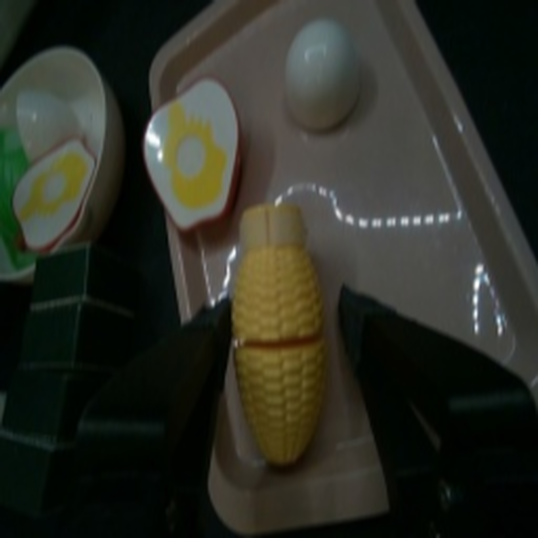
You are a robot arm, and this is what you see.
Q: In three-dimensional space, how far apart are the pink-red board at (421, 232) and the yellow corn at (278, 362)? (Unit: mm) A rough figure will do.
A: 81 millimeters.
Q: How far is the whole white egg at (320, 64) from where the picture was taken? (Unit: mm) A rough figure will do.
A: 155 millimeters.
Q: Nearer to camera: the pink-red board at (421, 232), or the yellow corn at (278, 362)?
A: The yellow corn.
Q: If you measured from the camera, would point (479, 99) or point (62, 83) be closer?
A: Point (479, 99).
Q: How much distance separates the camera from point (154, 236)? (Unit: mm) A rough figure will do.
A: 207 millimeters.
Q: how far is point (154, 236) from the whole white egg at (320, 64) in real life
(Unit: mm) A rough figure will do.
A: 124 millimeters.
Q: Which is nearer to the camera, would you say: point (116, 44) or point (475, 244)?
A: Point (475, 244).
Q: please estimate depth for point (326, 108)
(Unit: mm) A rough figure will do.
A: 159 millimeters.
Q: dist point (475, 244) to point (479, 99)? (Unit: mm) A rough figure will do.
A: 58 millimeters.
